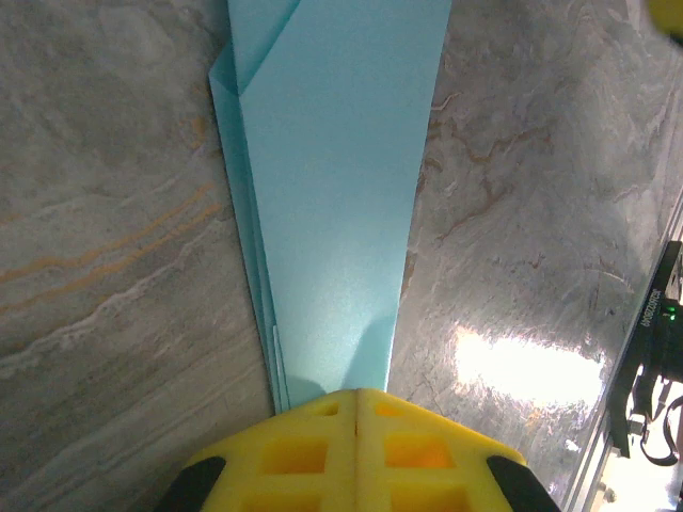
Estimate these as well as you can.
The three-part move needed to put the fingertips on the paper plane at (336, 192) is 0.4 centimetres to the left, 4.6 centimetres up and 1.5 centimetres forward.
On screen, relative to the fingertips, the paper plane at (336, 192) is higher.
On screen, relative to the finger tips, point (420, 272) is higher.
